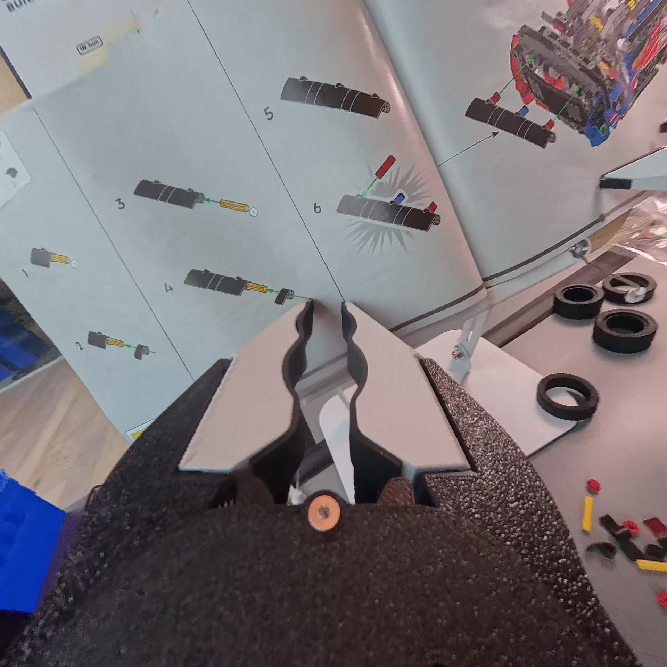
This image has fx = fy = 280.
Let me know the depth of the spot at pixel (212, 63).
(1) 21.9 cm
(2) 12.6 cm
2
For the spot at pixel (593, 355) and the spot at pixel (314, 57), how much farther from the camera is the first?
(1) 34.3 cm
(2) 15.6 cm
2
What distance separates the spot at pixel (442, 253) from the camera?
(1) 6.7 cm
(2) 14.4 cm
2
